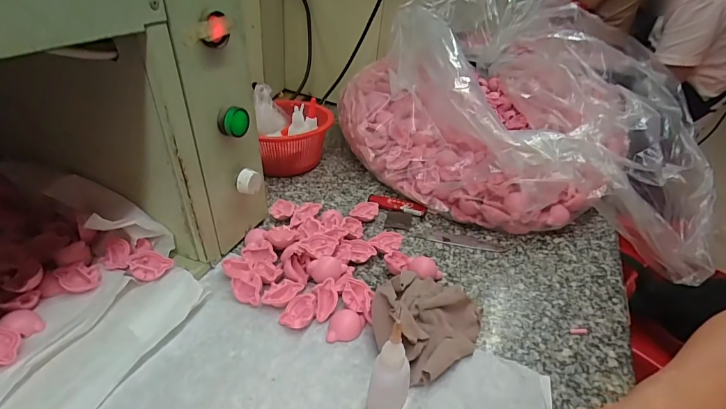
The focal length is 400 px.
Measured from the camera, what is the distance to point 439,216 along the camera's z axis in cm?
49.1

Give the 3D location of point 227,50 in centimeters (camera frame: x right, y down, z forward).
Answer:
(-11.9, -13.5, 34.8)

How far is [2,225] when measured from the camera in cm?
38.6

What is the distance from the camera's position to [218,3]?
1.070ft

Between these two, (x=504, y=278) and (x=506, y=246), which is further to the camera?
(x=506, y=246)

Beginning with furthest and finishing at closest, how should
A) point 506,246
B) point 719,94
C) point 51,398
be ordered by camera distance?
point 719,94 > point 506,246 > point 51,398

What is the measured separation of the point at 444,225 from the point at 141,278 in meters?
0.327

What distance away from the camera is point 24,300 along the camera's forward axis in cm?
32.9

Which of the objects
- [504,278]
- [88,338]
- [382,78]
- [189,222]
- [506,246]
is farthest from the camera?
[382,78]

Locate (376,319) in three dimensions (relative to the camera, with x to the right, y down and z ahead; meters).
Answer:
(0.012, 0.098, 0.338)

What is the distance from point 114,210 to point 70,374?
16.0 cm

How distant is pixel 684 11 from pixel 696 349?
109.0cm

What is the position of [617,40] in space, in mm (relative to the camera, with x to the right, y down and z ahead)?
(525, -338, 818)

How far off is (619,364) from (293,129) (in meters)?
0.443

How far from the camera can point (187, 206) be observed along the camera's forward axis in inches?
14.13

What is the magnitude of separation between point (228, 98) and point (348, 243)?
0.183m

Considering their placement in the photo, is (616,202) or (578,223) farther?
(578,223)

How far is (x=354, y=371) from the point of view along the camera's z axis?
0.317 meters

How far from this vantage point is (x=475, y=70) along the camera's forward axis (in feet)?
2.551

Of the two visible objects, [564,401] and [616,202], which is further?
[616,202]

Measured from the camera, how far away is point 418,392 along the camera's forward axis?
0.303 m

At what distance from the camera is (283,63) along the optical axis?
0.799m

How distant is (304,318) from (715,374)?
28.4cm
